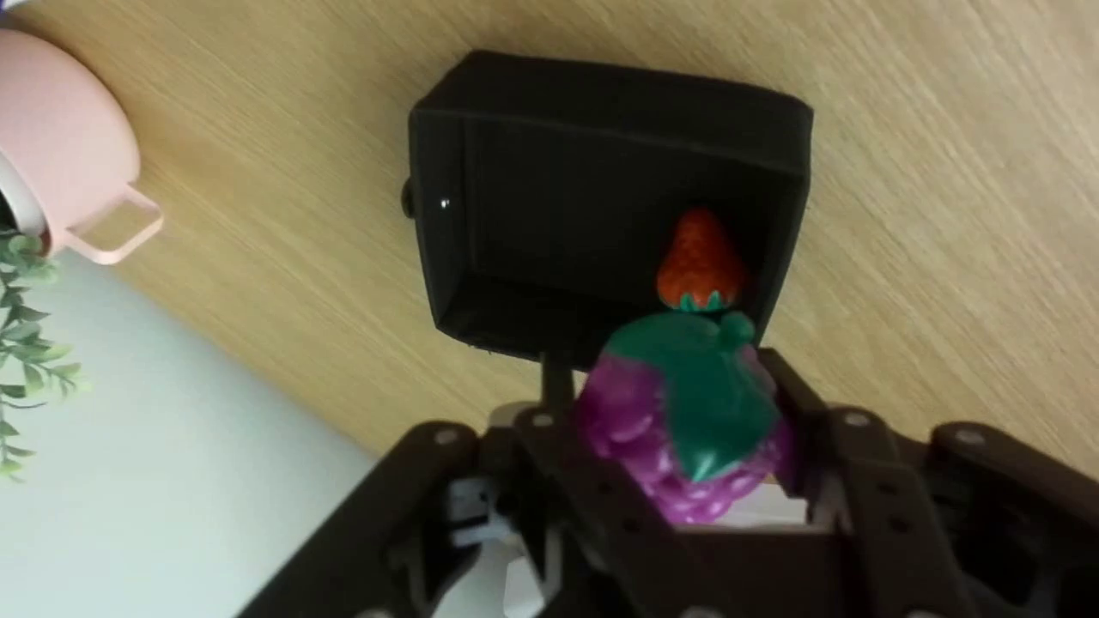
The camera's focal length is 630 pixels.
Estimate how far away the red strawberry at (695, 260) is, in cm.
31.9
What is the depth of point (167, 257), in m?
0.500
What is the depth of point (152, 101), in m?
0.399
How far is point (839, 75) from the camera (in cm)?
27.2
